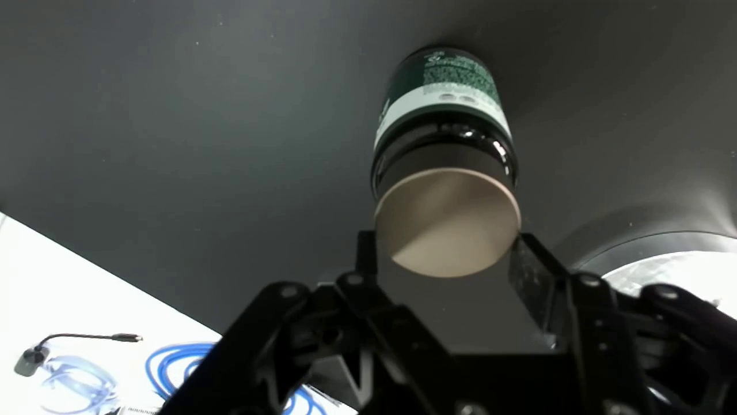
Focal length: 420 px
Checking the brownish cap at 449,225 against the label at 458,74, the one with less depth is the brownish cap.
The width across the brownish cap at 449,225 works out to 5.2 centimeters.
